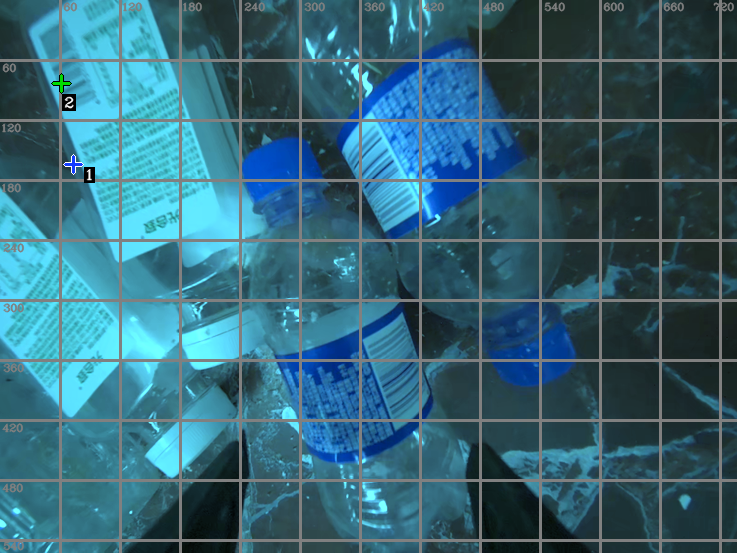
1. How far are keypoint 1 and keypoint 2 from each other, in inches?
distance from keypoint 1 to keypoint 2 is roughly 1.1 inches
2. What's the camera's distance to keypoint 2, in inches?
Measured from the camera, keypoint 2 is 4.7 inches away.
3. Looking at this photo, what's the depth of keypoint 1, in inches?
The distance from the camera to keypoint 1 is 4.9 inches.
